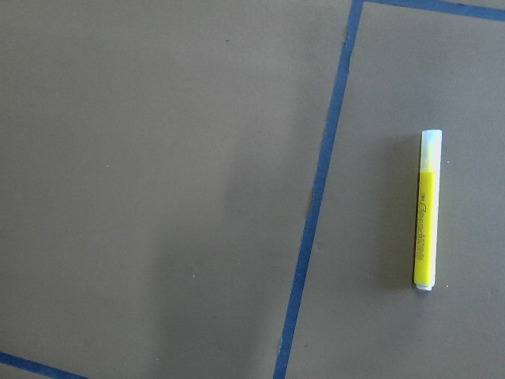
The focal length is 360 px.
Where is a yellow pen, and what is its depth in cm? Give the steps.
Location: (427, 225)
Edges: (423, 290), (431, 130)
Apparent size = sqrt((431 - 423)^2 + (290 - 130)^2) = 160 px
Physical size ≈ 13.3 cm
Distance = focal length * physical size / apparent size = 360 * 13.3 / 160 = 29.9 cm
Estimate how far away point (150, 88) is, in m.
0.349
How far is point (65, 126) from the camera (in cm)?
35.6
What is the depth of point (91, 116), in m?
0.354
